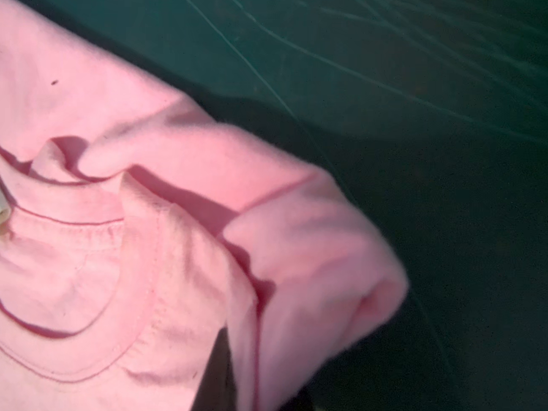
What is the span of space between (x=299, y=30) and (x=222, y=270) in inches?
2.96

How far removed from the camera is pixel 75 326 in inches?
4.46

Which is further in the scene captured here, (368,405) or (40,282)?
(40,282)

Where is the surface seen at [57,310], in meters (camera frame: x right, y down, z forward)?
(-0.097, 0.043, 0.116)

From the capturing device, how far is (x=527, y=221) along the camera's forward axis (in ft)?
0.267

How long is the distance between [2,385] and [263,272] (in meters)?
0.158

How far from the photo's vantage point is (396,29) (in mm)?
83

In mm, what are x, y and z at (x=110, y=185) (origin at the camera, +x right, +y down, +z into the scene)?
(-63, -7, 102)

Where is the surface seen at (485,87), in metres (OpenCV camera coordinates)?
(0.054, -0.029, 0.080)

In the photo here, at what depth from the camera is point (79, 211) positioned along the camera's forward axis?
10.8 cm

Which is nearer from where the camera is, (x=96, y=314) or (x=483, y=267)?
(x=483, y=267)

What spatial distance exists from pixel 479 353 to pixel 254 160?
80mm

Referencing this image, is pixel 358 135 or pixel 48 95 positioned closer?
pixel 358 135

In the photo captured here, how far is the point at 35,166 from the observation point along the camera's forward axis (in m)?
0.114

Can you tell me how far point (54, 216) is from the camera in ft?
0.365

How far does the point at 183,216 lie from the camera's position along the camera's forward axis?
9.8cm

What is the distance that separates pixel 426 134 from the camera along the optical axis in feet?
0.276

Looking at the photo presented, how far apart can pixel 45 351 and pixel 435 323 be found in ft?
0.509

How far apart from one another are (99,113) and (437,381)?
142 mm

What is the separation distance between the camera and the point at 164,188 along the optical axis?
3.93 inches

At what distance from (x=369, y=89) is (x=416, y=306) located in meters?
0.061
